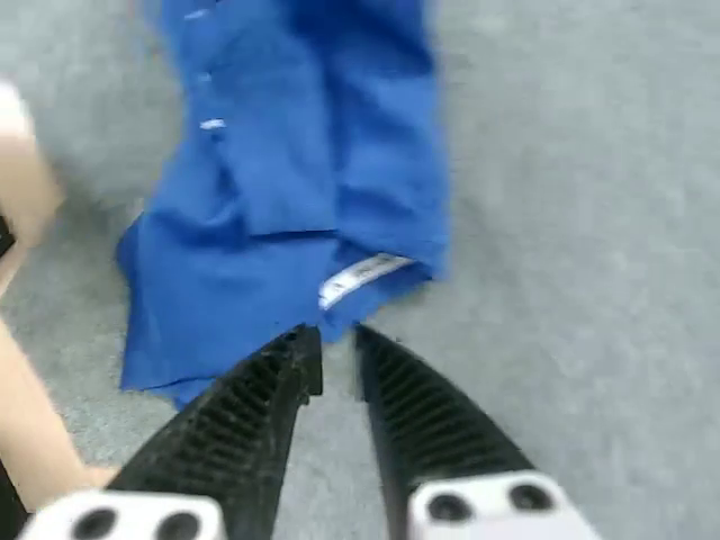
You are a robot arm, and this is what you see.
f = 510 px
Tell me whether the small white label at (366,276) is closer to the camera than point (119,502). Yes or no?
no
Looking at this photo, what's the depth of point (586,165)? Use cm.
30.3 cm
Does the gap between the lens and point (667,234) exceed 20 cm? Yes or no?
yes
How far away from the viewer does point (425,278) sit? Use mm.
293 mm
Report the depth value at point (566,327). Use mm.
308 mm
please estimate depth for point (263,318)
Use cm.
27.8 cm
